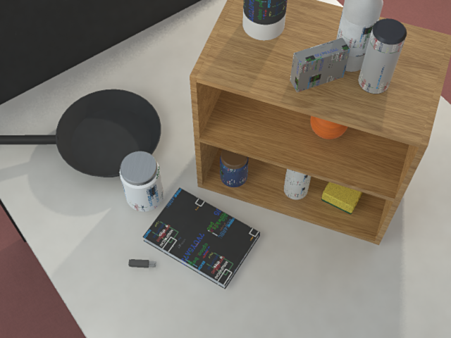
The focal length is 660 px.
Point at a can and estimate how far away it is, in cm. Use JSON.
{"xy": [382, 55], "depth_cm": 103.7}
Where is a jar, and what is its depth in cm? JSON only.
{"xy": [141, 181], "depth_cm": 134.6}
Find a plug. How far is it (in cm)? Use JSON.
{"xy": [141, 263], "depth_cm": 138.1}
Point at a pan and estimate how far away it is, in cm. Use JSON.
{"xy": [101, 132], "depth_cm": 155.8}
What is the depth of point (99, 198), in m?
1.472
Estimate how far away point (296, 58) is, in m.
1.075
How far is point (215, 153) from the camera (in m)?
1.510
